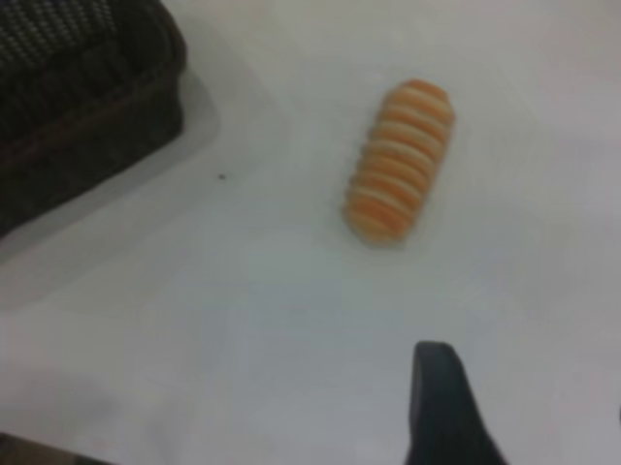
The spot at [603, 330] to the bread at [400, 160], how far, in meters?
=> 0.195 m
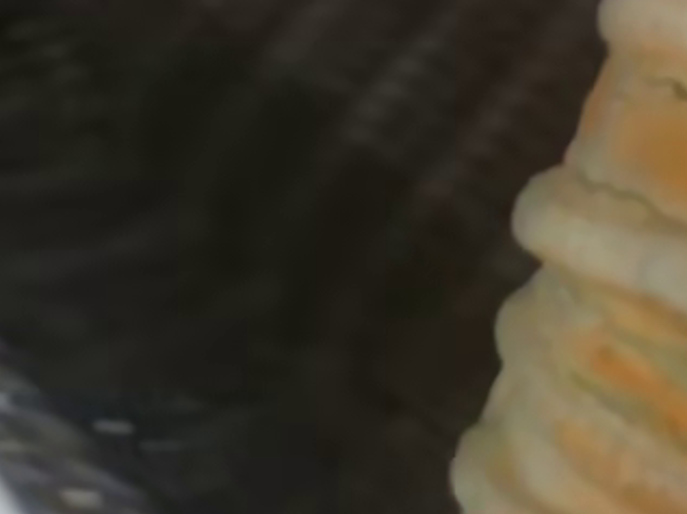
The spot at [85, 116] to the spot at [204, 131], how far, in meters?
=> 0.029 m
